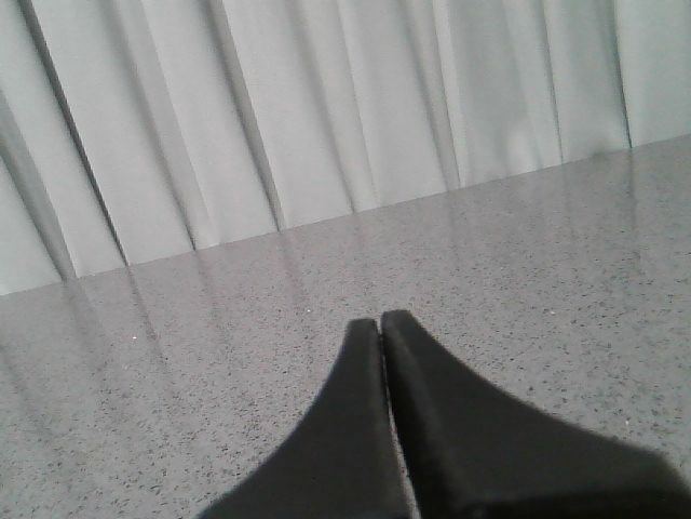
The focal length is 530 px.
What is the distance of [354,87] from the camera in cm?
68.9

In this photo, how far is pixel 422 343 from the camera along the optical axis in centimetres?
9.5

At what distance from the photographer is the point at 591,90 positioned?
698 millimetres

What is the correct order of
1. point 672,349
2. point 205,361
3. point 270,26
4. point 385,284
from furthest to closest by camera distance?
point 270,26 → point 385,284 → point 205,361 → point 672,349

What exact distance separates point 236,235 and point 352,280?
27.1 centimetres

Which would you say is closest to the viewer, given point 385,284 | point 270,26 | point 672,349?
point 672,349

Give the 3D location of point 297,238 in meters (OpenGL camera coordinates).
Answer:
(-0.047, -0.004, -0.695)

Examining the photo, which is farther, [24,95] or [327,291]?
[24,95]

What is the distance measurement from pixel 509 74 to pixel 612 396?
507 millimetres

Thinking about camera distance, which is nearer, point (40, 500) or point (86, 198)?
point (40, 500)

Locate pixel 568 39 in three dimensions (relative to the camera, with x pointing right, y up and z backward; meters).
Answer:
(0.294, 0.245, -0.672)

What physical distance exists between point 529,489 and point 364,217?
2.199 ft

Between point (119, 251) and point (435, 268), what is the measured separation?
466mm

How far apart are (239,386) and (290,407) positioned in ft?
0.183

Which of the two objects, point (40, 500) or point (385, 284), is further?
point (385, 284)

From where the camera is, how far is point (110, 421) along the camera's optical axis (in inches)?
15.19

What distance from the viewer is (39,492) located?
12.82 inches

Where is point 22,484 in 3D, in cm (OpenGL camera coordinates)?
(-19.7, -15.8, -33.7)

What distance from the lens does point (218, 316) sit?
51.8cm

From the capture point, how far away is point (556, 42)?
673 mm

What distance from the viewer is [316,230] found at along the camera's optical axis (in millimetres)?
709

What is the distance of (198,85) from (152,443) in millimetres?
472

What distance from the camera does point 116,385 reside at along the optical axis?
1.428 ft
